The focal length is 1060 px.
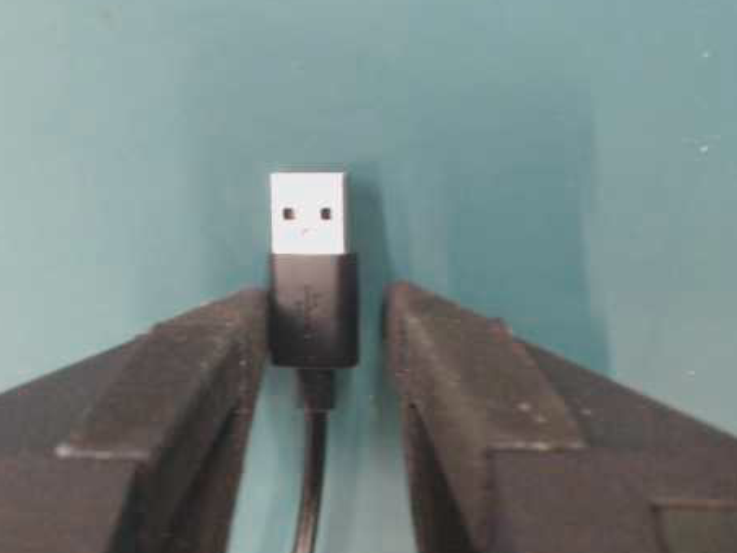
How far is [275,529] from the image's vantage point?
16.2cm

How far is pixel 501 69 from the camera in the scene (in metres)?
0.153

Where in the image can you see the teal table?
(623, 96)

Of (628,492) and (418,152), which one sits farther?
(418,152)

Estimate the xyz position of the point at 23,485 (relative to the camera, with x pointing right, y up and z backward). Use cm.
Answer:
(-2.5, -1.5, -7.5)

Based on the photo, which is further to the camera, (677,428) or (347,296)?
(347,296)

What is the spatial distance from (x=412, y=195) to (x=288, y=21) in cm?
3.1

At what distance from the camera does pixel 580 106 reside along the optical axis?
154mm

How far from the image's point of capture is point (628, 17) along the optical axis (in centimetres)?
15.2

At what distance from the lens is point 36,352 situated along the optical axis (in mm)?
158

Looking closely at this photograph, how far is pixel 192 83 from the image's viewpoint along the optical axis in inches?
6.00

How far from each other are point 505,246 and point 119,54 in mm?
63

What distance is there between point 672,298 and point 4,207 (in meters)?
0.100

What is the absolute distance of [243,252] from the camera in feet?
0.512

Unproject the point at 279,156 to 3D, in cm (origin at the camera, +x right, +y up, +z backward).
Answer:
(-1.3, 1.7, -15.4)

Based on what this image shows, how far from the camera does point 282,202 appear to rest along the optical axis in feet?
0.531

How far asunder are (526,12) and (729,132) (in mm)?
34
